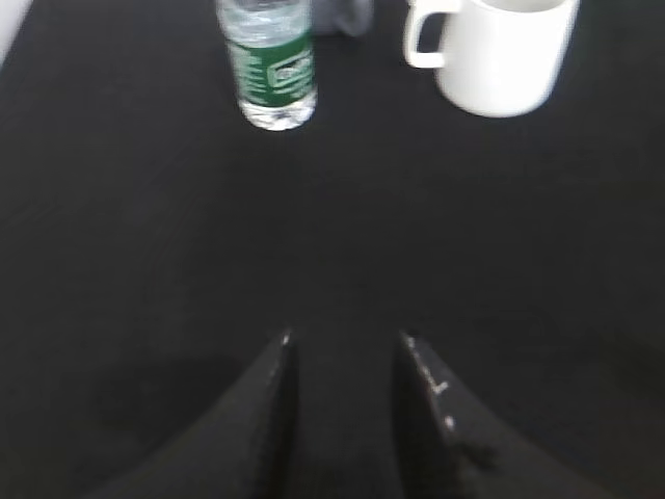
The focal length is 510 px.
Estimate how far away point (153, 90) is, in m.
0.42
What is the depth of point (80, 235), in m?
0.34
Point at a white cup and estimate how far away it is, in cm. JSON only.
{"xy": [497, 59], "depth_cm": 36.0}
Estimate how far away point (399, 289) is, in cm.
31.1
